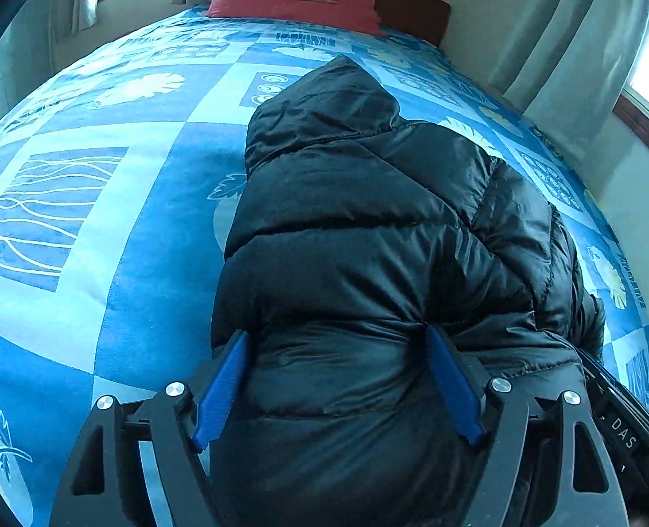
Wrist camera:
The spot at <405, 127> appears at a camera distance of 13 centimetres.
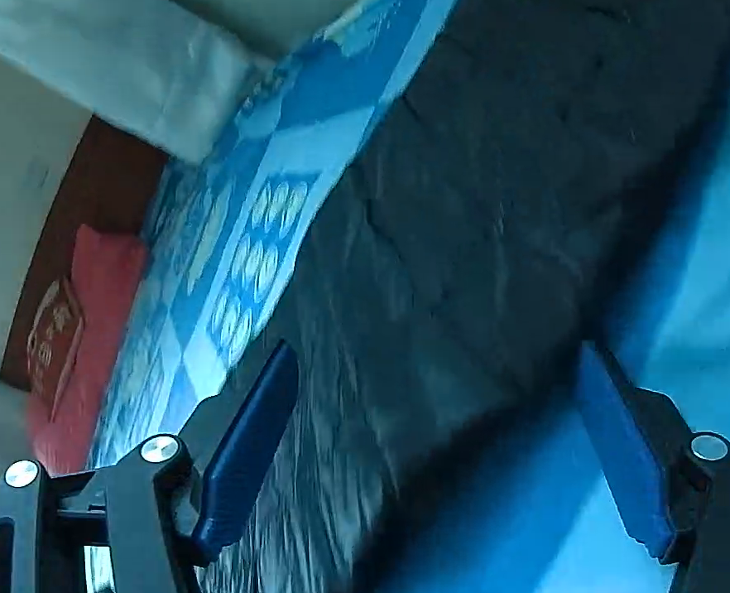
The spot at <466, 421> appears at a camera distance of 11 centimetres.
